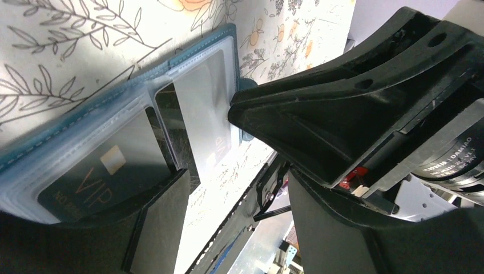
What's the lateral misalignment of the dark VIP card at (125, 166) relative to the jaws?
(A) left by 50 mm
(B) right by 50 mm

A

